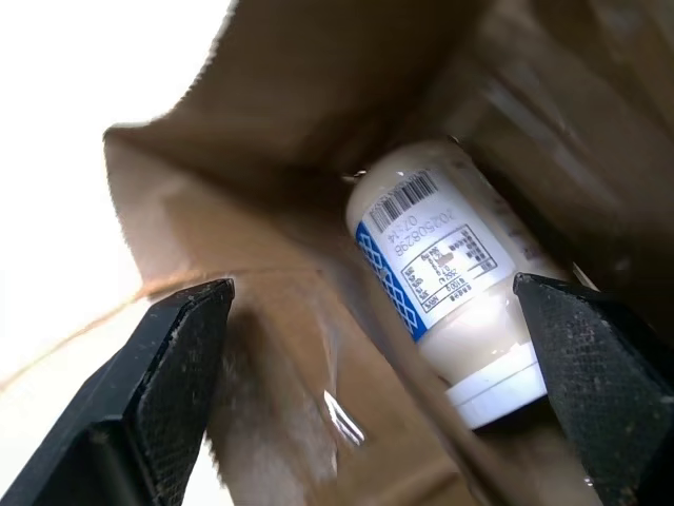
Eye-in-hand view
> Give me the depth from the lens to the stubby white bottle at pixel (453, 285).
Around 114mm.
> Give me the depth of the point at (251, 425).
Around 88mm.
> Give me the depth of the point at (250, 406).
Around 90mm.
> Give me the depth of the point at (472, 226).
Around 119mm.
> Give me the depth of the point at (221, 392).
Around 92mm.
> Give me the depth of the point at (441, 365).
Around 114mm.
